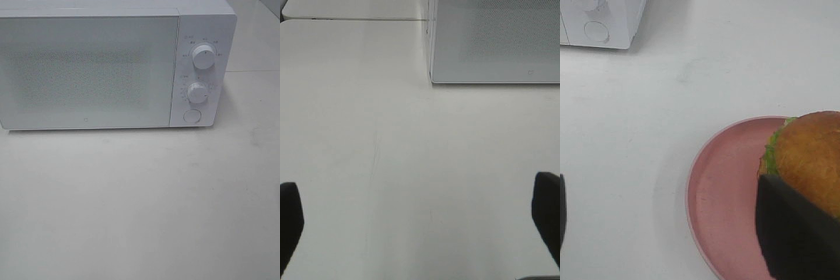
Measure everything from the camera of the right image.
Moving straight along its axis, the tool tip reaches the level of the pink plate near (726, 198) after 0.22 m.
With respect to the gripper tips, the lateral displacement of the burger near (829, 163) is 0.14 m right.
The sideways and vertical offset from the gripper's axis to the pink plate near (726, 198) is 0.07 m right and 0.16 m down.
The burger near (829, 163) lies ahead of the gripper tips, along the gripper axis, by 0.16 m.
